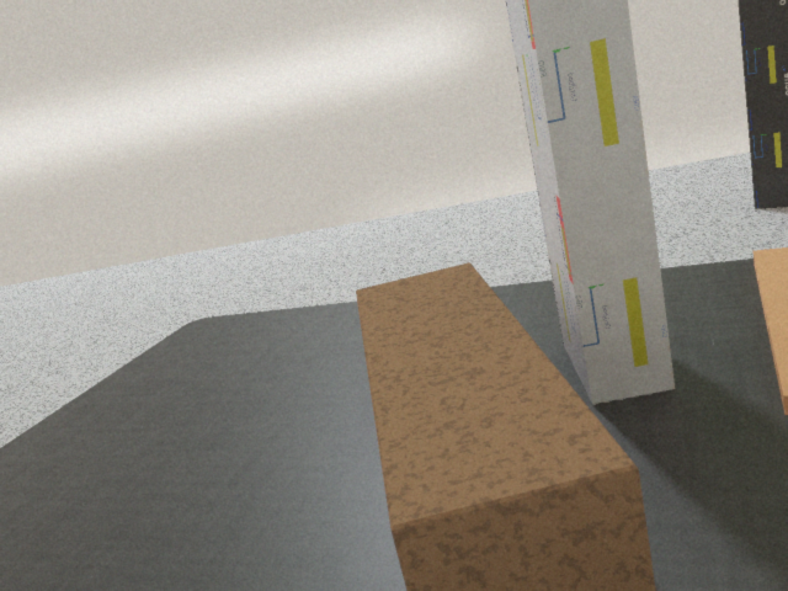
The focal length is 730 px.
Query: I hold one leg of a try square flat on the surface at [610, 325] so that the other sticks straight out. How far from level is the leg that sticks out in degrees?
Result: 0 degrees.
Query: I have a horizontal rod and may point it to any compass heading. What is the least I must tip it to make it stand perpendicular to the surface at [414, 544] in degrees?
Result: 0 degrees.
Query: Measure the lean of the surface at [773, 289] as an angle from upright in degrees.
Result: 90 degrees.
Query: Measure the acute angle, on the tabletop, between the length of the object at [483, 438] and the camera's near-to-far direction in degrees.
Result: 1 degree.
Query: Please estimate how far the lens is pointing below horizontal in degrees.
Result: 17 degrees.
